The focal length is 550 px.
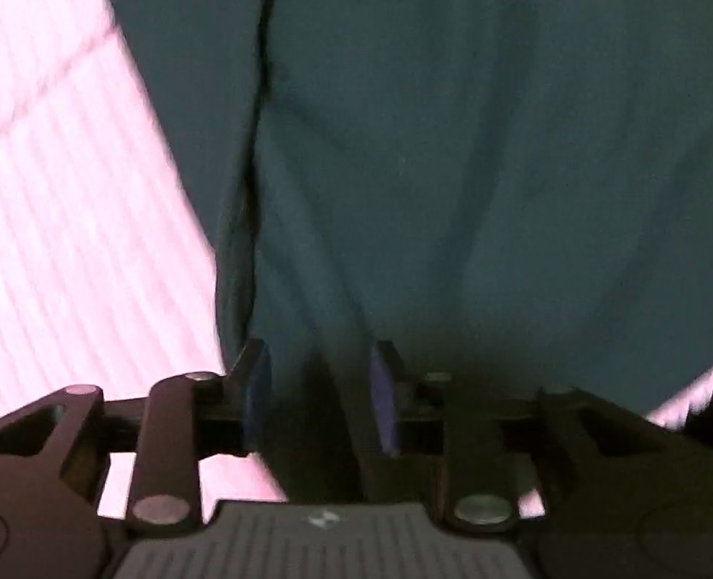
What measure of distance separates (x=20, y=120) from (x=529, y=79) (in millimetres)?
305

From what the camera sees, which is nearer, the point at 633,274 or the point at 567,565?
the point at 567,565

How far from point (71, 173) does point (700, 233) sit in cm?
35.3

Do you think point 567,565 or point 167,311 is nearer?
point 567,565

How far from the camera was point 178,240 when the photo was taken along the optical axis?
0.280m

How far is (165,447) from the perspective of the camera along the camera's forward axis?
0.262ft

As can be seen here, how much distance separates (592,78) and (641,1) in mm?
71

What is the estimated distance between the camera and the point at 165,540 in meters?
0.059

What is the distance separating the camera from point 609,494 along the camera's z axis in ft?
0.216

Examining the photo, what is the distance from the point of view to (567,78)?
0.855 ft

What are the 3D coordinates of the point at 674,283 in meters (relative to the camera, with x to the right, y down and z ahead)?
(0.164, 0.001, 0.249)

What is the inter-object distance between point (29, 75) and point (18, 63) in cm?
1.6

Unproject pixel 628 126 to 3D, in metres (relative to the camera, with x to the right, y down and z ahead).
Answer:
(0.145, -0.083, 0.257)

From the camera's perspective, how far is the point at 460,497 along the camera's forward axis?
7.0 centimetres

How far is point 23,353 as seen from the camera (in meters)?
0.279

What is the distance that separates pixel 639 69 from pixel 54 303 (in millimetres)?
357

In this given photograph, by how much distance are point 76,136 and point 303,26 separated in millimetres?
149

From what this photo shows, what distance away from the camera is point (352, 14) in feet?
0.888

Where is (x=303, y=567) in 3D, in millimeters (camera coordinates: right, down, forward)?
(-6, 32, 57)

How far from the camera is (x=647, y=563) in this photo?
52mm
